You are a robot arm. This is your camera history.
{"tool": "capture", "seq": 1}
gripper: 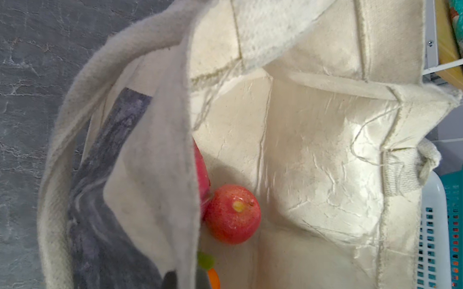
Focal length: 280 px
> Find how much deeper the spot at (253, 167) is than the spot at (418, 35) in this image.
~16.2 centimeters
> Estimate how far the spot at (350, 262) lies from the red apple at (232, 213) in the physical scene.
~13.2 centimeters
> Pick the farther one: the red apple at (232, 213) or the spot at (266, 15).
the red apple at (232, 213)
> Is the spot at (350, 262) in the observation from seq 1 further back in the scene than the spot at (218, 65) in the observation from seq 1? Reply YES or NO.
YES
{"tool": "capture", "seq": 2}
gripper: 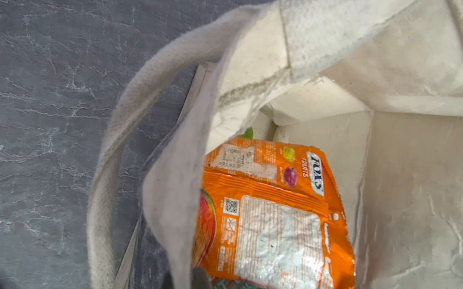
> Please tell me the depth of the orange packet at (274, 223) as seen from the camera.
~22.2 centimeters
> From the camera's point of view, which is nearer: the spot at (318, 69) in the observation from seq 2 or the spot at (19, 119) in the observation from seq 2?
the spot at (318, 69) in the observation from seq 2
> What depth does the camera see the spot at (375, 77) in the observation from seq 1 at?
~25.5 centimeters
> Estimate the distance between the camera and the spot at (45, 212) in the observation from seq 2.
~27.2 centimeters
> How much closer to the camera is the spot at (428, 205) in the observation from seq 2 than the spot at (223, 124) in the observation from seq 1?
12.5 centimeters
